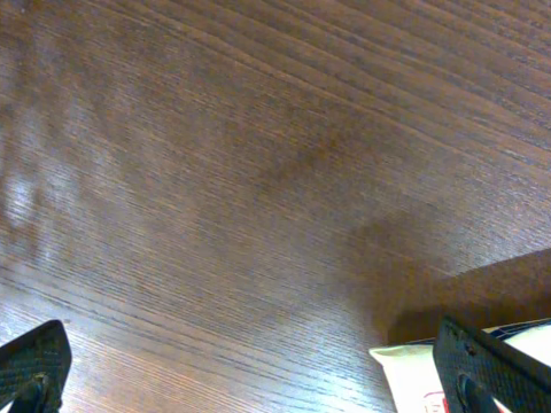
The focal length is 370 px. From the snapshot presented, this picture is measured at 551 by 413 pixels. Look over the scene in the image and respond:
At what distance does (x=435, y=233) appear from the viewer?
176 mm

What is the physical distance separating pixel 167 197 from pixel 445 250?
13.6 cm

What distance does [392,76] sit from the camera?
155mm

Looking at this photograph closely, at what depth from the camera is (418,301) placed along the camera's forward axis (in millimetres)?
188

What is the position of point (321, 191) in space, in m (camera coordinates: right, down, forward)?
(0.021, -0.007, 0.174)

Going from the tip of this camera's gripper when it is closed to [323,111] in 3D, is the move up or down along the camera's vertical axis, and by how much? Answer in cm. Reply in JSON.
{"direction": "up", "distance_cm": 7.5}

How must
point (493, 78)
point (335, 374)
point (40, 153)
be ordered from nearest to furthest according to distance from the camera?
1. point (493, 78)
2. point (40, 153)
3. point (335, 374)

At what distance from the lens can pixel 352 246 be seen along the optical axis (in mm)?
182

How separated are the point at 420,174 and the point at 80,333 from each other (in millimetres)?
208

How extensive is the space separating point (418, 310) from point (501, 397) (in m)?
0.122

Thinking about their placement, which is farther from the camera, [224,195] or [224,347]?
[224,347]

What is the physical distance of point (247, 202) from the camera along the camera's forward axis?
17.9 centimetres

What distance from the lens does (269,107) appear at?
0.163m

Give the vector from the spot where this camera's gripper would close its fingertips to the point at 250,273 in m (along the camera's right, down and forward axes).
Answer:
(-0.007, 0.001, 0.097)

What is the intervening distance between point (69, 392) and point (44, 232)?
0.117 m

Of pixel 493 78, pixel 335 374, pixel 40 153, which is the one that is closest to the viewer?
pixel 493 78

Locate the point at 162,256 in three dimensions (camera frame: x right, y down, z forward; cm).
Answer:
(-6.0, 2.6, 19.3)

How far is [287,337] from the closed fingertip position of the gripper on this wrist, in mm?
116

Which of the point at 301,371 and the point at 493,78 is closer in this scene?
the point at 493,78

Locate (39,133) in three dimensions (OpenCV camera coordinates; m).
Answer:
(-0.116, -0.036, 0.176)

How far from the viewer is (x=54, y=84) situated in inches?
6.59

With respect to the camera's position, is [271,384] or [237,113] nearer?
[237,113]

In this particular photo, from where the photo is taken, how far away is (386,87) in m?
0.156

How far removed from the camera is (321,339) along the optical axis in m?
0.202

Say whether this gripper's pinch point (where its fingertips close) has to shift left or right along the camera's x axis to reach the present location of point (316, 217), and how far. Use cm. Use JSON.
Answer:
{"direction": "right", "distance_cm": 2.5}

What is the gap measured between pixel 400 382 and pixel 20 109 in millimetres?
235

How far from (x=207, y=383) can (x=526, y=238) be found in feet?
0.610
